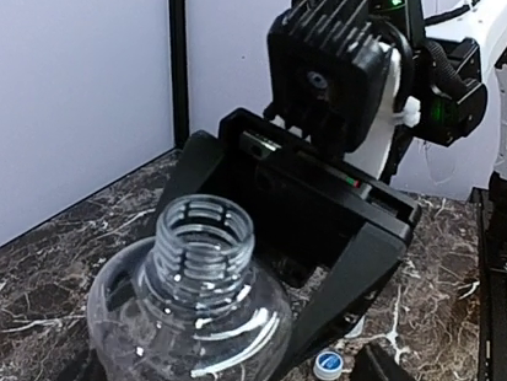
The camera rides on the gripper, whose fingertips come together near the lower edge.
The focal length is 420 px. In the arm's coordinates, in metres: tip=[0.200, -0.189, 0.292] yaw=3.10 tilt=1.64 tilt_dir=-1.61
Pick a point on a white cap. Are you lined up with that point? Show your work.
White cap: at (329, 365)
Spot straight below the gripper: below the picture
Gap right in the picture: about 0.104 m
Gap up in the picture: about 0.224 m
Picture right, in the arm's axes = (cos(yaw), sin(yaw)) = (cos(3.10), sin(3.10)) = (-0.999, 0.042)
Picture up, in the arm's axes = (-sin(yaw), cos(yaw)) = (-0.042, -0.999)
Move = gap right * picture right + gap up * picture up = 0.104 * (-0.999, 0.042) + 0.224 * (-0.042, -0.999) = (-0.113, -0.219) m
Target = tip + move = (0.200, -0.189) + (-0.113, -0.219) = (0.087, -0.408) m
Length of the move = sqrt((-0.113)^2 + (-0.219)^2) = 0.246 m
Lined up (within 0.02 m)? 0.246 >= 0.02, so no
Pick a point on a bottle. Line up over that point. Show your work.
Bottle: at (193, 316)
Spot straight below the gripper: below the picture
Gap right in the picture: about -0.010 m
Gap up in the picture: about 0.017 m
Picture right, in the arm's axes = (cos(yaw), sin(yaw)) = (cos(3.10), sin(3.10)) = (-0.999, 0.042)
Picture up, in the arm's axes = (-sin(yaw), cos(yaw)) = (-0.042, -0.999)
Move = gap right * picture right + gap up * picture up = -0.010 * (-0.999, 0.042) + 0.017 * (-0.042, -0.999) = (0.009, -0.017) m
Target = tip + move = (0.200, -0.189) + (0.009, -0.017) = (0.209, -0.206) m
Length of the move = sqrt(0.009^2 + (-0.017)^2) = 0.019 m
Lined up before moving (within 0.02 m)? 0.019 < 0.02, so yes
